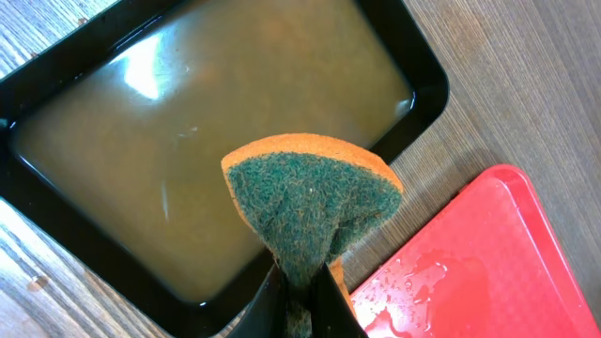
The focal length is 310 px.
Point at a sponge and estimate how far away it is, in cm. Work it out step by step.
Pixel: (315, 191)
Endpoints: (254, 230), (364, 149)
Size in the image = sqrt((364 - 254)^2 + (230 - 149)^2) = 137 px
True size ≈ 3.8 cm
Distance = focal length * true size / size in the image = 310 * 3.8 / 137 = 8.6 cm
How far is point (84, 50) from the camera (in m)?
0.175
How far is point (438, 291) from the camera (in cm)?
30.4
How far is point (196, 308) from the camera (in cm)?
22.5
